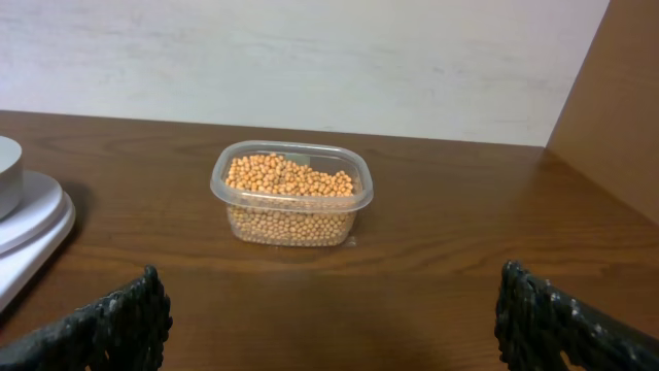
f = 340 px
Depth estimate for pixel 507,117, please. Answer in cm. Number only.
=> 65.2
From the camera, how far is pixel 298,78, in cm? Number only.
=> 56.9
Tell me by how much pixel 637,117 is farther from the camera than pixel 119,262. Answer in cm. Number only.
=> 21.2
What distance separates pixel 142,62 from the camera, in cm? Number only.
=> 52.9
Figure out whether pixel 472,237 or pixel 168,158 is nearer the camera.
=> pixel 472,237
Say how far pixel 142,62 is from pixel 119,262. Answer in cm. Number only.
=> 36.0
